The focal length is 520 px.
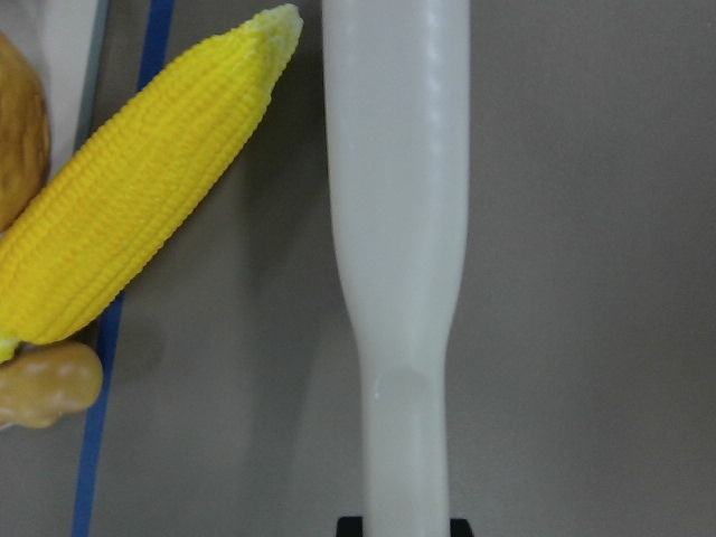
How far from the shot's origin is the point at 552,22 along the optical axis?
0.738ft

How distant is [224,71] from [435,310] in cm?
12.4

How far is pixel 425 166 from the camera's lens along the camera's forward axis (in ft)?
0.42

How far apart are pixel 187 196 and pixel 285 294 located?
0.237ft

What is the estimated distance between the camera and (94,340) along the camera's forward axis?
0.27m

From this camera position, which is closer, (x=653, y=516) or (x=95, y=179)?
(x=95, y=179)

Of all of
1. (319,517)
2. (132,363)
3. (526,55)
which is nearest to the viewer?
(526,55)

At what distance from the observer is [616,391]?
268 mm

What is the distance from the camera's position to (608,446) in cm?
27.6

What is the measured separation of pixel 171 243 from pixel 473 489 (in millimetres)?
207

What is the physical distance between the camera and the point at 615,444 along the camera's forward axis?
10.86 inches

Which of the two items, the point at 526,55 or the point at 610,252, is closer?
the point at 526,55

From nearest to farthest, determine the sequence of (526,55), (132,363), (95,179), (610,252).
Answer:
(95,179) → (526,55) → (610,252) → (132,363)

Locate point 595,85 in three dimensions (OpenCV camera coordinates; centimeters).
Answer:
(10.6, -8.1, 23.1)

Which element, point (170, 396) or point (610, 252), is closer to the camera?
point (610, 252)

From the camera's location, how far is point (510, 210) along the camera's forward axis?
0.807 feet

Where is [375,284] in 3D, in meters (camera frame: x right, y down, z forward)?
(0.004, 0.005, 0.131)

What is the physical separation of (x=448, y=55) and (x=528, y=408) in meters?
0.20

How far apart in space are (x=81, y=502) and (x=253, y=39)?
0.27 metres

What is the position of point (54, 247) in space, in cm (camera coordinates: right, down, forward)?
(-12.3, -0.8, 20.9)

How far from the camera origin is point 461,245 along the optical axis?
139 millimetres

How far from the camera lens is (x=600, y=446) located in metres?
0.28

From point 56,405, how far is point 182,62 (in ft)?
0.56
